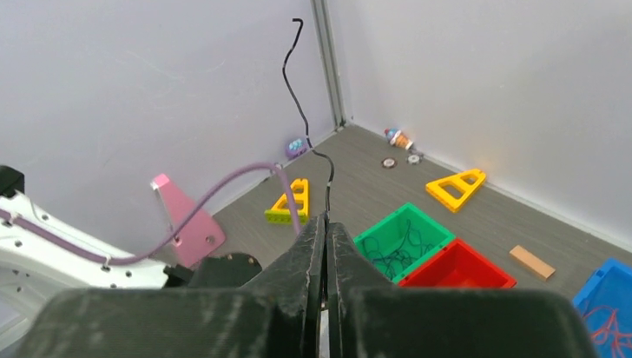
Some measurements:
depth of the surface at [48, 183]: 29.1 inches
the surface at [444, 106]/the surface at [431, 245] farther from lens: the surface at [444, 106]
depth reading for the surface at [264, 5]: 34.1 inches
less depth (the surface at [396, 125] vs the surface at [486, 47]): the surface at [486, 47]
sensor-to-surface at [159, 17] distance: 29.2 inches
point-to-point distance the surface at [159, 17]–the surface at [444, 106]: 24.2 inches
